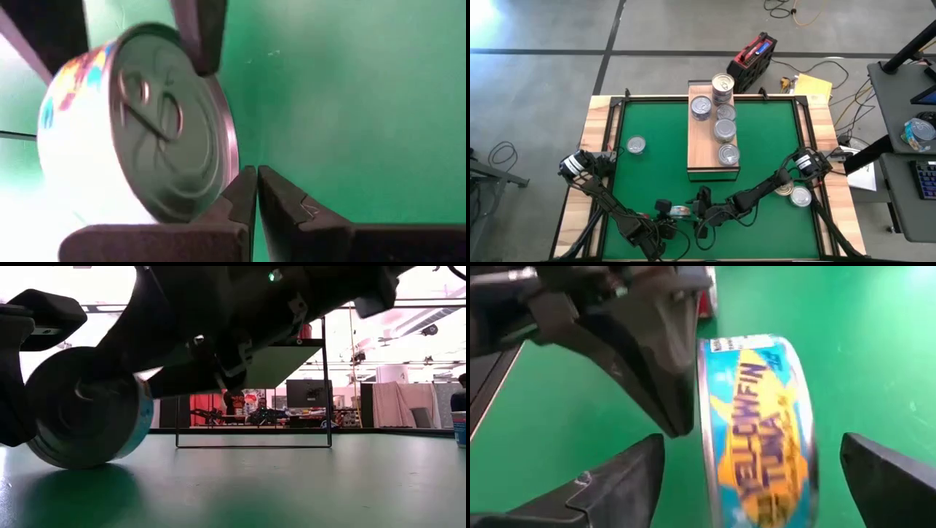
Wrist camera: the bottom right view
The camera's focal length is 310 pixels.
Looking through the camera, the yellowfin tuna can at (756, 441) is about 3.9 inches away.
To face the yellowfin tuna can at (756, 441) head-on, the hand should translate 0.1 inches to the left and 0.3 inches up.
